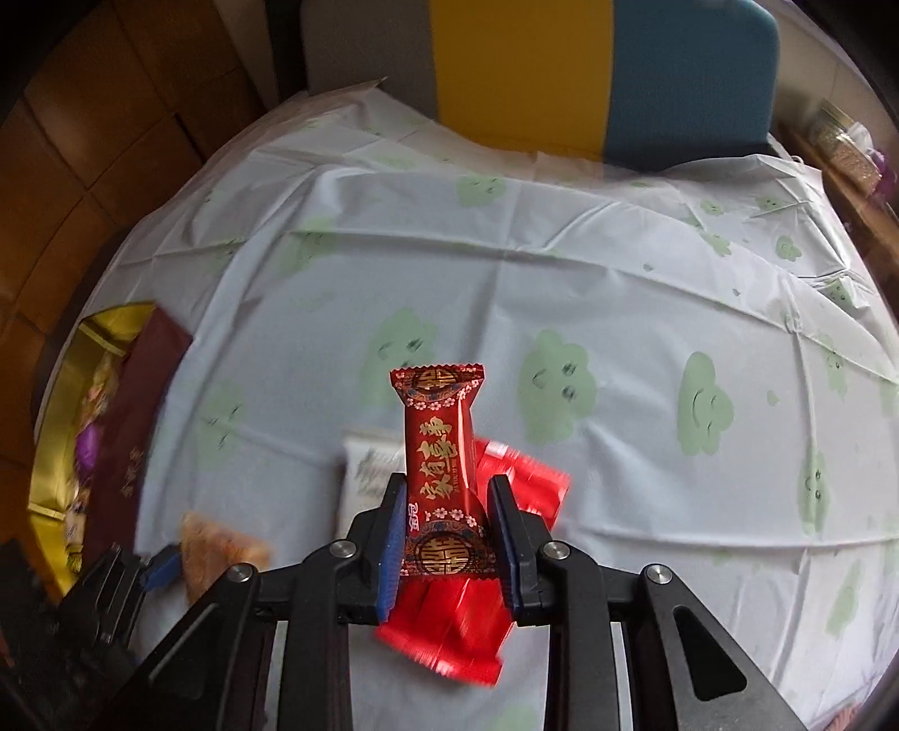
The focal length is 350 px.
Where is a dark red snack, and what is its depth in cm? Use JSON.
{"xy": [448, 521], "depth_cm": 10.4}
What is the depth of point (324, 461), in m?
0.184
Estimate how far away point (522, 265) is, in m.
0.219
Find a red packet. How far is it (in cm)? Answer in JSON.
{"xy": [454, 623], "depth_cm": 13.2}
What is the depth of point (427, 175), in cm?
27.7
